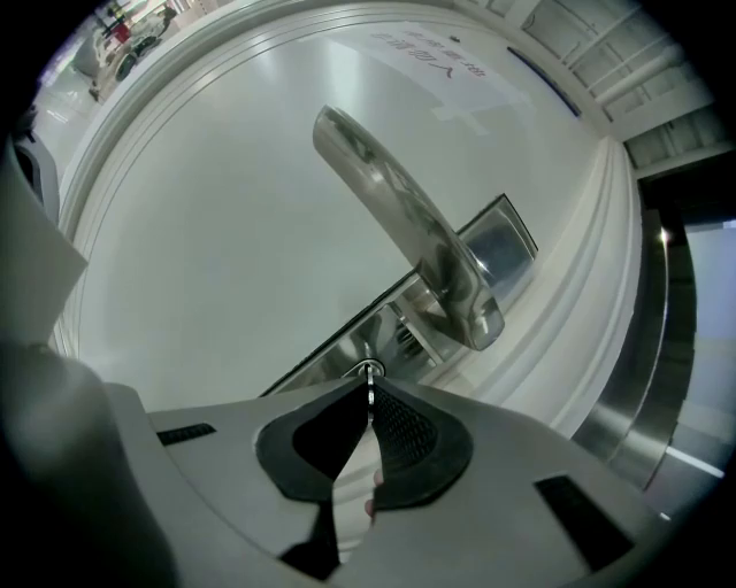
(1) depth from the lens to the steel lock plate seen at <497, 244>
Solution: 12.5 cm
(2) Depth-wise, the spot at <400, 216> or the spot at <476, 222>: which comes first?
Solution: the spot at <400, 216>
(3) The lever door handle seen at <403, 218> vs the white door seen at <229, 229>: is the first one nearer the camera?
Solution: yes
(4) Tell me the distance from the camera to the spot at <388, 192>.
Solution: 6.1 cm
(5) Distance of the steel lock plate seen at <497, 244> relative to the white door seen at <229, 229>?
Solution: 22.9 cm
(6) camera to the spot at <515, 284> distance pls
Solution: 13.2 cm
